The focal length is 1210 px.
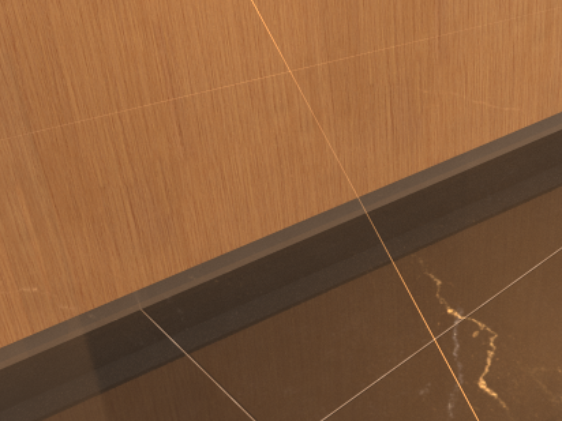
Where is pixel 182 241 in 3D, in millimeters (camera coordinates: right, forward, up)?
(-33, 410, -10)

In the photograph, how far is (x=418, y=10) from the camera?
1.31 ft

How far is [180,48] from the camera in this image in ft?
1.19

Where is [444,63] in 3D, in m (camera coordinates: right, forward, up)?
(0.06, 0.42, 0.05)

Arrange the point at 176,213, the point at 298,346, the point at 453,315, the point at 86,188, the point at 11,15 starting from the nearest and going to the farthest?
the point at 11,15
the point at 86,188
the point at 176,213
the point at 298,346
the point at 453,315

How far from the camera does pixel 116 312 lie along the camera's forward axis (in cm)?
42

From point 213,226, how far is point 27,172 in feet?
0.24

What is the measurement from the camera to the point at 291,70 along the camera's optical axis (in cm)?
39

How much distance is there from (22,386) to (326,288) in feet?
0.38

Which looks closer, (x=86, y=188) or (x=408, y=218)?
(x=86, y=188)

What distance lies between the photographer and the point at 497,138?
0.46m

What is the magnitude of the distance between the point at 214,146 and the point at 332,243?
0.08m

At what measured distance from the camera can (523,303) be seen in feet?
1.74

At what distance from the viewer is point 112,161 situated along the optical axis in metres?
0.38

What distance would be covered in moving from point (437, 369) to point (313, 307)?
91 mm

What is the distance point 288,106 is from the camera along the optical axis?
40 cm

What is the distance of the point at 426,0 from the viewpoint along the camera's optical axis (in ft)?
1.30

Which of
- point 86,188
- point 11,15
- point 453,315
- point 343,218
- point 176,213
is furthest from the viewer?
point 453,315

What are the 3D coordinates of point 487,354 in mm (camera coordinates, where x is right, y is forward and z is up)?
(93, 540, -65)

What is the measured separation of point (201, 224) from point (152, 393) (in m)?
0.07

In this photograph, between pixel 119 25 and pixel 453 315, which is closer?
pixel 119 25

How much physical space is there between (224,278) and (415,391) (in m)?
0.14

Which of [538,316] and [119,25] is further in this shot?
[538,316]
